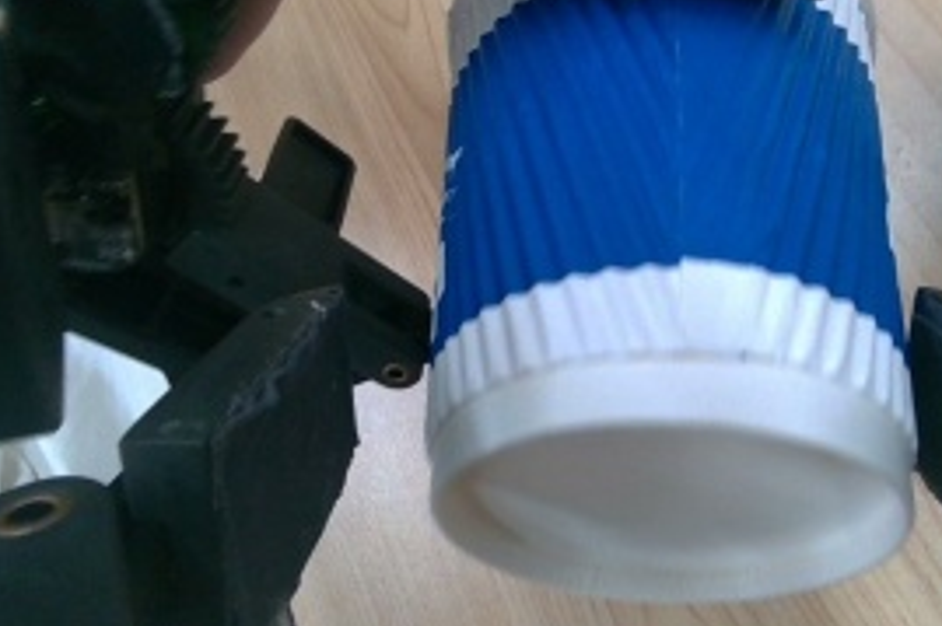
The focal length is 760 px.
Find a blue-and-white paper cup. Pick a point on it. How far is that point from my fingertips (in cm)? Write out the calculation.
Where the fingertips would meet: pixel (618, 344), depth ~ 11.2 cm
Blue-and-white paper cup: pixel (670, 428), depth ~ 7.2 cm
Ahead = object depth - fingertip depth = 7.2 - 11.2 = -4.0 cm
Right of the fingertips ~ 0.2 cm
Down from the fingertips ~ 0.5 cm
Straight-line distance = sqrt(ahead**2 + right**2 + down**2) = sqrt((-4.0)**2 + 0.2**2 + 0.5**2) = 4.0 cm
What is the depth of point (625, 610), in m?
0.190
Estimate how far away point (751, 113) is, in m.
0.088
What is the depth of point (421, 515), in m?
0.212
